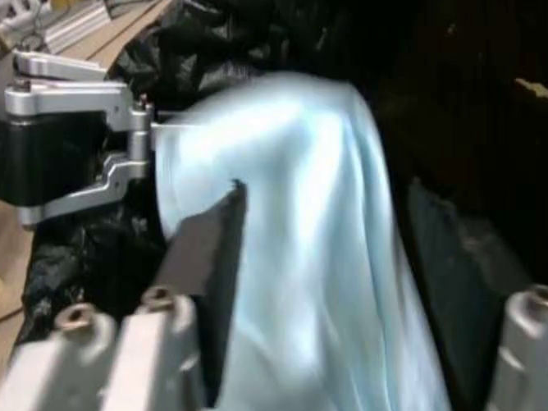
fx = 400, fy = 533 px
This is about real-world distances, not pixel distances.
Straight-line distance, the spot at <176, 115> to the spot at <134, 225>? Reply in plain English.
Approximately 4.9 cm.
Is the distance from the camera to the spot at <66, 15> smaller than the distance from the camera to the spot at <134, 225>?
nope
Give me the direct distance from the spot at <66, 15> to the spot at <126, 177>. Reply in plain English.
Somewhere around 190.8 cm.
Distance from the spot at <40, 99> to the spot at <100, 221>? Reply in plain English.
~5.3 cm
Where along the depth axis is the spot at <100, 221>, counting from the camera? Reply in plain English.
That's 20.5 cm.
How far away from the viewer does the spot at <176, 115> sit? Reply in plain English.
20.9 cm from the camera.
